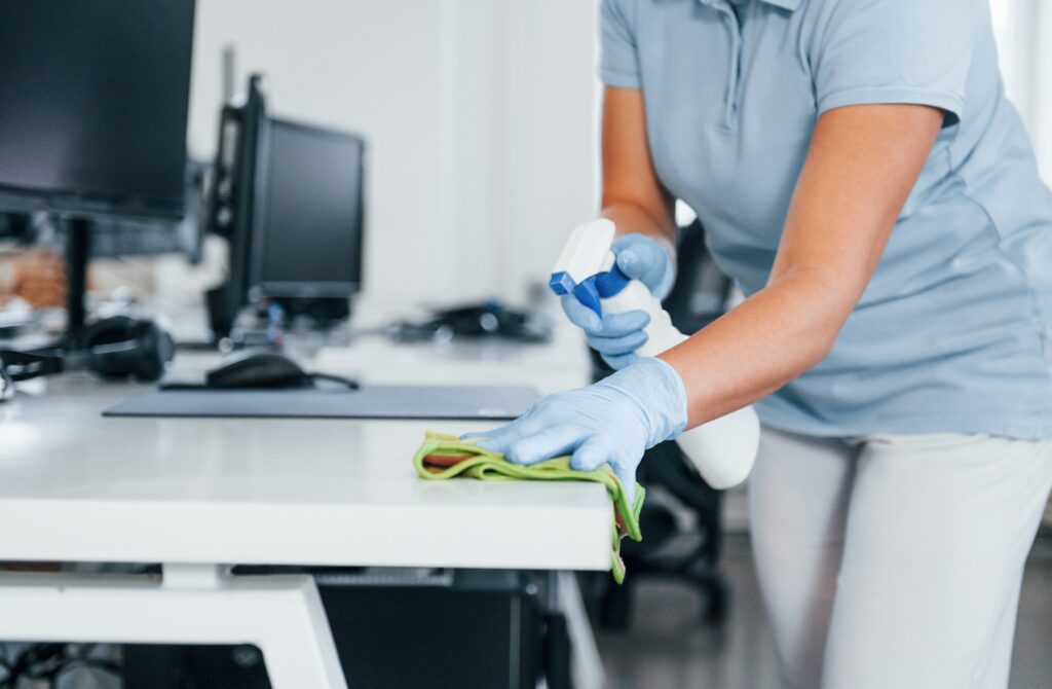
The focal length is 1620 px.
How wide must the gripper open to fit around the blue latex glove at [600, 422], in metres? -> About 0.09 m.
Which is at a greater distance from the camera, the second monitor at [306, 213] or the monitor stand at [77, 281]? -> The second monitor.
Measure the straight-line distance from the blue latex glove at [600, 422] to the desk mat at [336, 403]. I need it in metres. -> About 0.40 m.
